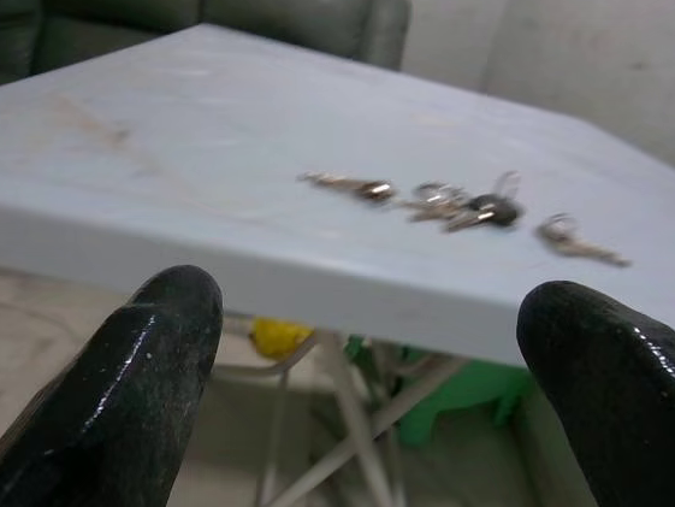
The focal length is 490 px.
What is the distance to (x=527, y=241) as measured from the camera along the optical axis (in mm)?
355

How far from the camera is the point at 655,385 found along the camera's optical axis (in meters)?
0.065

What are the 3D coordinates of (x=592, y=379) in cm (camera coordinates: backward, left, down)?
(-7.8, -4.1, 2.0)

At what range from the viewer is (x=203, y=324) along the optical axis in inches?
3.54

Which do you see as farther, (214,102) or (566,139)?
(566,139)

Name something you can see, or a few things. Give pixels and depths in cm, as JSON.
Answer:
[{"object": "keys", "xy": [466, 207], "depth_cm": 37.7}]

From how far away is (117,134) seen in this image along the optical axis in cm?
36.3

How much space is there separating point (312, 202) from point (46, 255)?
160 millimetres

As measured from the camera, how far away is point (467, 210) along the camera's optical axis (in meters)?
0.372

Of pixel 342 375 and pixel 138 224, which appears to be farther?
pixel 342 375

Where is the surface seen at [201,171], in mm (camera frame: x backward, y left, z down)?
(-339, 94, -56)

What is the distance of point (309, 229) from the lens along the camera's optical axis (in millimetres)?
298

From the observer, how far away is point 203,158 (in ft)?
1.177

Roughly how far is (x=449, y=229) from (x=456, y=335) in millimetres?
89

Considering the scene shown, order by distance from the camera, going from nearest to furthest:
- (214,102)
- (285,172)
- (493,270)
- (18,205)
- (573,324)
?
(573,324) → (18,205) → (493,270) → (285,172) → (214,102)

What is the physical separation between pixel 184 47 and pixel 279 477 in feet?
2.551

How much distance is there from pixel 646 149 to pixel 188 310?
3.552 ft

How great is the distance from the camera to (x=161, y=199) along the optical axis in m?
0.292
